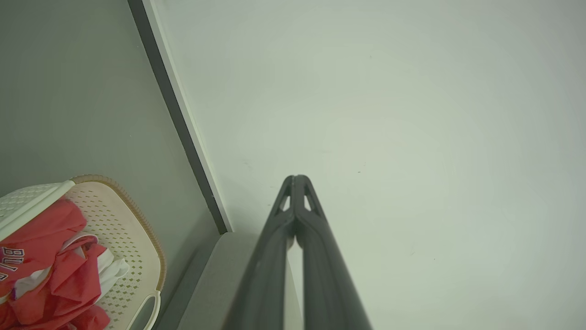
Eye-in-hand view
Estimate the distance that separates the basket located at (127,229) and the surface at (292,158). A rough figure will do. It's about 46 centimetres.
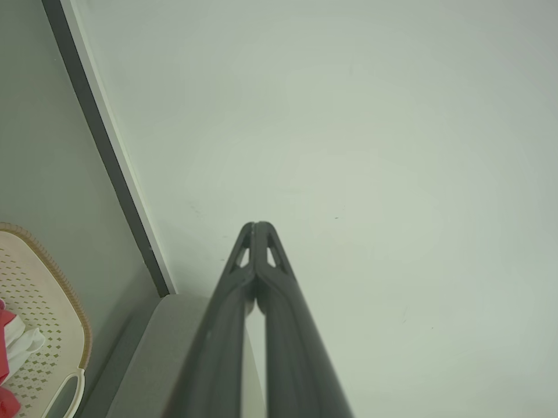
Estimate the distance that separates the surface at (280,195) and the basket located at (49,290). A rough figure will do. It's about 49 centimetres.
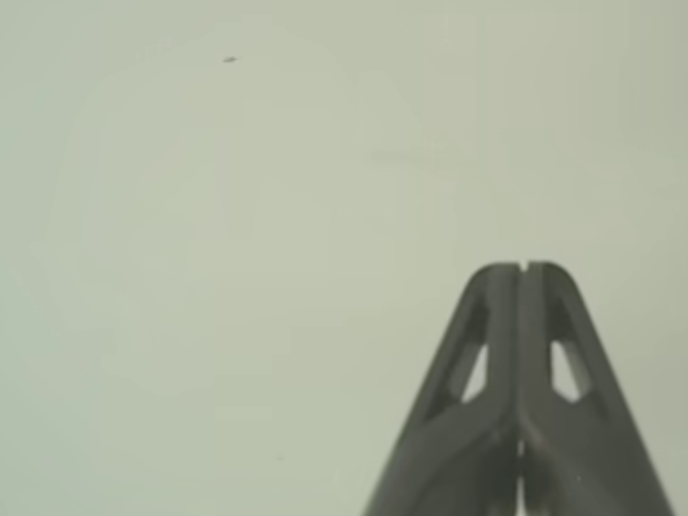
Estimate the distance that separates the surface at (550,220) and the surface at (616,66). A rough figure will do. It's about 13 centimetres.
